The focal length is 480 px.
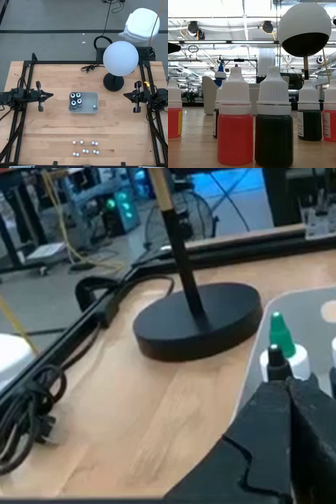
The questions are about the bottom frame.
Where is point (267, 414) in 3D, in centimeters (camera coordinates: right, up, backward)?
(1.8, -1.4, -8.5)

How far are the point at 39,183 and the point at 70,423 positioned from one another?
4.50 m

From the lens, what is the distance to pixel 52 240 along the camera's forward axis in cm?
488.9

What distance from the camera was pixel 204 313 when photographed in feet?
1.78

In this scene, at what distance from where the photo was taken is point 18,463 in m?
0.41

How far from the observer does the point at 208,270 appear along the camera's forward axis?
766 millimetres

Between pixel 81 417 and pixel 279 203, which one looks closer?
pixel 81 417

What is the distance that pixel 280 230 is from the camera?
0.84m

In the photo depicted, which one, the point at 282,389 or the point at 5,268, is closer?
the point at 282,389

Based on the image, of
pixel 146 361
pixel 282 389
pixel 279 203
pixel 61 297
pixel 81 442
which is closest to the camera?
pixel 282 389

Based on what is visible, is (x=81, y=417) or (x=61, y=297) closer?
(x=81, y=417)

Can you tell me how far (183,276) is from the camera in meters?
0.54

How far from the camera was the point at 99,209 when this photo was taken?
5.05 metres

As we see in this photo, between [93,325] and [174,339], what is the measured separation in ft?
0.60

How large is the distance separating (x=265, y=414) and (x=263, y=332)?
277 mm

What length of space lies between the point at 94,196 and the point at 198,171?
3.82 m

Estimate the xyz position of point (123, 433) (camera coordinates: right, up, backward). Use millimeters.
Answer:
(-37, -84, -425)

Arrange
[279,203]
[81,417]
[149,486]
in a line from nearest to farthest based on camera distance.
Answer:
[149,486], [81,417], [279,203]

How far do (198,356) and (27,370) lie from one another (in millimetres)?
190

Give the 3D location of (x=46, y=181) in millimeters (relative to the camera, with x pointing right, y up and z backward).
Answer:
(-1056, 1362, -4321)

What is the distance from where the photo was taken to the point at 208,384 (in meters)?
0.46

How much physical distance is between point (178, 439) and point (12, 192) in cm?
452.0

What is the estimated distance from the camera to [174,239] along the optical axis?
0.52 meters
